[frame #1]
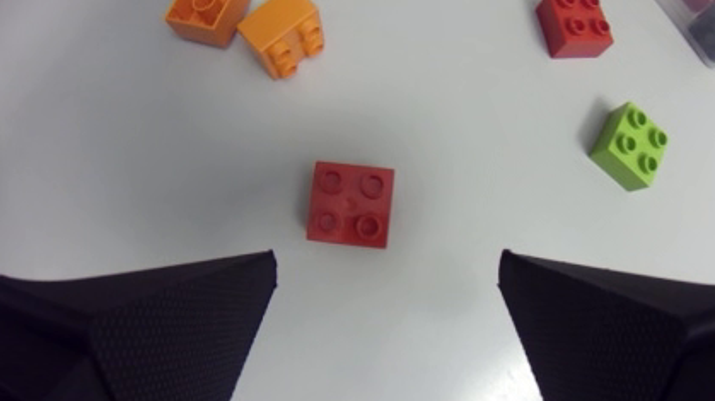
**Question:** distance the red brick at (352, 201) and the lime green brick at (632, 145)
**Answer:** roughly 13.2 centimetres

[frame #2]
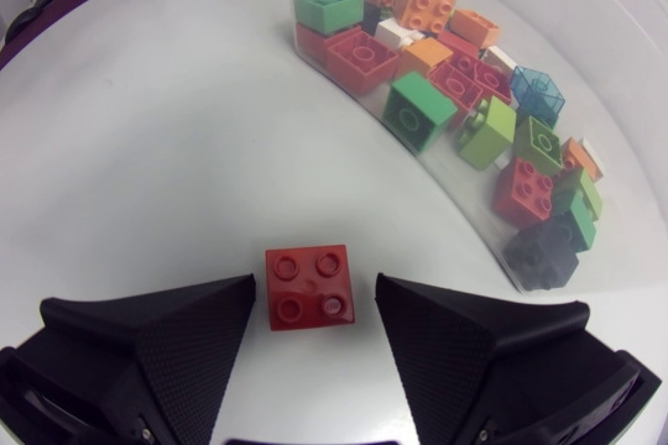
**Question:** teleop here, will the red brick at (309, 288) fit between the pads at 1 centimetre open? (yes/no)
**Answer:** no

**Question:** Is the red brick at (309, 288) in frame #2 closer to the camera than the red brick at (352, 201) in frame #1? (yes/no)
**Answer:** yes

